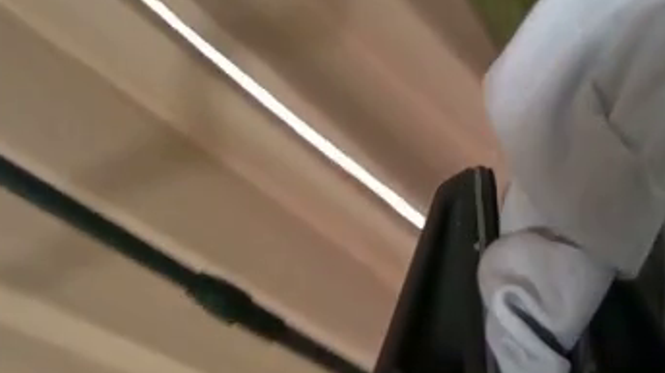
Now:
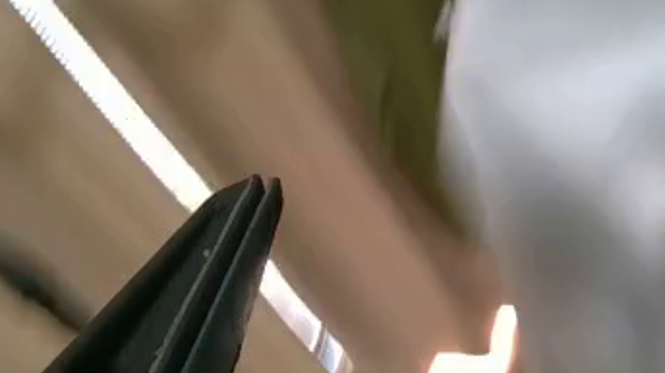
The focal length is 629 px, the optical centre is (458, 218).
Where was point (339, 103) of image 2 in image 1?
[481, 56]
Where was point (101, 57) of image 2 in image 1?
[248, 64]
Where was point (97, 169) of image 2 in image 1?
[267, 169]
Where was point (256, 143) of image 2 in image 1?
[406, 115]
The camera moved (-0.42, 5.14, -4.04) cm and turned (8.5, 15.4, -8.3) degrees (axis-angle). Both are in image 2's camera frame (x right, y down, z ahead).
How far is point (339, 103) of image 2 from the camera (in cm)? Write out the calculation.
In image 1: (481, 56)
Lens distortion: small
With the camera's turn undone = (481, 56) rotated by (-8.5, -15.4, 8.3) degrees = (328, 143)
Parallax in y = 143 - 103 = 40 px
Pixels from centre = 143 - 218 = -75 px
Depth = (focal length * move down - pixels from centre * move ahead) / parallax = (629 * 5.14 - (-75) * (-4.04)) / 40 = (3233.06 - 303) / 40 = 2930.06 / 40 = 73.3 cm
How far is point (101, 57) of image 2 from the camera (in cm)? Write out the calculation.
In image 1: (248, 64)
Lens distortion: small
With the camera's turn undone = (248, 64) rotated by (-8.5, -15.4, 8.3) degrees = (69, 102)
Parallax in y = 102 - 57 = 45 px
Pixels from centre = 102 - 218 = -116 px
Depth = (focal length * move down - pixels from centre * move ahead) / parallax = (629 * 5.14 - (-116) * (-4.04)) / 45 = (3233.06 - 468.64) / 45 = 2764.42 / 45 = 61.4 cm
